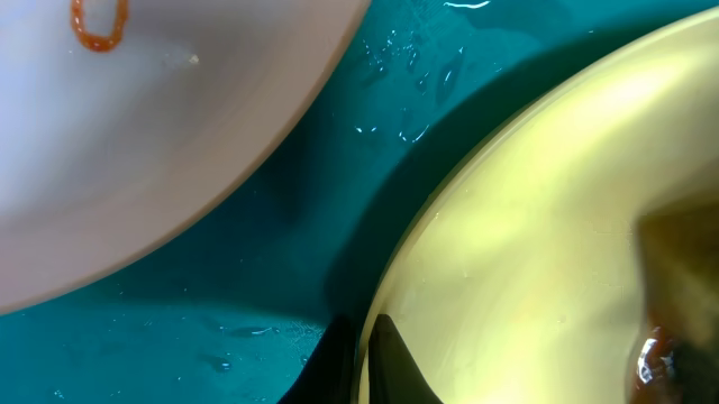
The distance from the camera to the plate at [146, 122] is 7.2 cm.
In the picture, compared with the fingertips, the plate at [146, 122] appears higher.
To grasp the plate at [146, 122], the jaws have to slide left.
